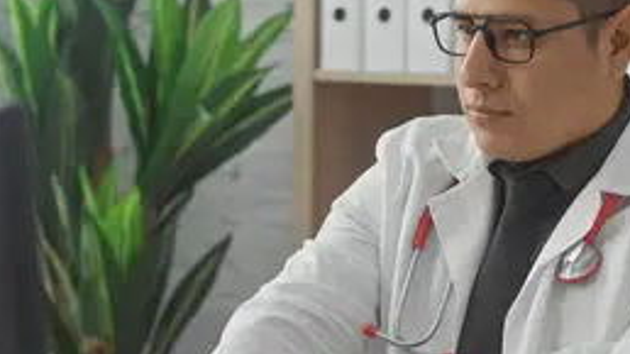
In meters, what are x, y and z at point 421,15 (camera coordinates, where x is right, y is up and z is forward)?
(0.19, 0.28, 2.42)

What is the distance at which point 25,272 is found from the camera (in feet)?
2.26

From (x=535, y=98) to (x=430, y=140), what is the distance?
24 cm

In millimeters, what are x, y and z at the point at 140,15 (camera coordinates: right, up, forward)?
(-409, 377, 3246)

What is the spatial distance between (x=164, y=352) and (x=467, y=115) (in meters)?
1.25

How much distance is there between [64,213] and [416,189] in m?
1.07

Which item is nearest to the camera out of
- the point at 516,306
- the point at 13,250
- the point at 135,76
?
the point at 13,250

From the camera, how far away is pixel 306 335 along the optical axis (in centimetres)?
159

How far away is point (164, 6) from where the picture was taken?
2.48 m

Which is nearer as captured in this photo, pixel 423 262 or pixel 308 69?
pixel 423 262

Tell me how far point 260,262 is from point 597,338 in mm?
1797

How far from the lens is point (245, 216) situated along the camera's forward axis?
320 cm

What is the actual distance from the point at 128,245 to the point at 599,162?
1159 mm

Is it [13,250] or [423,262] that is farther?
[423,262]

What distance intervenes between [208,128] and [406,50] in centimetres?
39

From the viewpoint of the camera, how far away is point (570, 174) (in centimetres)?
156

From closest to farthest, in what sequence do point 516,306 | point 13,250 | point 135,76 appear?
point 13,250, point 516,306, point 135,76

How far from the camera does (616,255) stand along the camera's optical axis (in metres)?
1.47

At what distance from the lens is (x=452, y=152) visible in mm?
1699

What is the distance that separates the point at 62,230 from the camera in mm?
2553

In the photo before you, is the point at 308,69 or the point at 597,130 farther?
the point at 308,69

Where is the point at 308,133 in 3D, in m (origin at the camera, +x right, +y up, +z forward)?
(-0.01, 0.08, 2.58)

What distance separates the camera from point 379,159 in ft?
5.77
